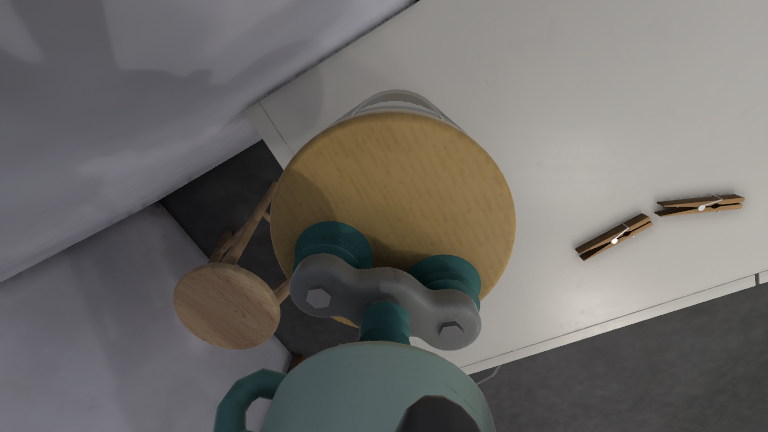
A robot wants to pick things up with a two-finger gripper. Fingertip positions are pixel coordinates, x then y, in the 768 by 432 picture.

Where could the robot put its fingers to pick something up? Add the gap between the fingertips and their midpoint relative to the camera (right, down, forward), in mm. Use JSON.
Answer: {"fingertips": [[690, 219], [700, 187]], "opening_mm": 35, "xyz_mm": [308, -12, 308]}

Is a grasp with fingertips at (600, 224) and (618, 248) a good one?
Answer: Yes

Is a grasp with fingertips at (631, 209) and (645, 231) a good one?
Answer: Yes

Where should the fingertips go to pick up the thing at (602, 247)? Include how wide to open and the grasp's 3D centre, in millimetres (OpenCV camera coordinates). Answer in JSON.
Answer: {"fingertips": [[603, 224], [616, 247]], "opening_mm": 34, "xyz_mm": [237, 21, 326]}

